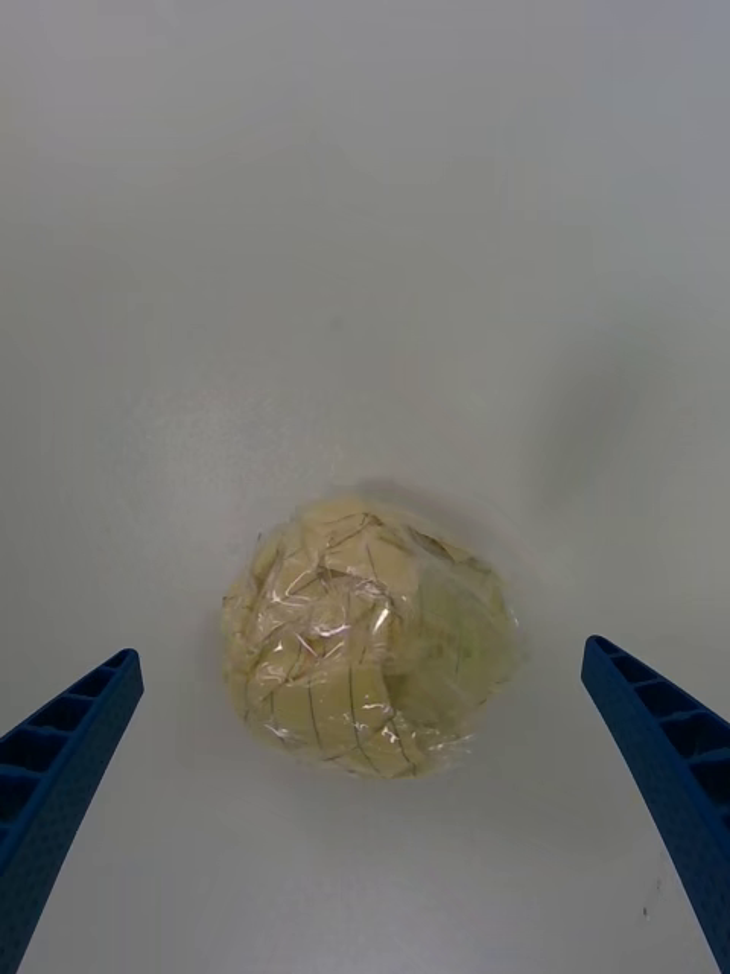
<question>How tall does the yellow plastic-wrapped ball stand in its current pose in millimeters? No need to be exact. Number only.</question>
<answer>58</answer>
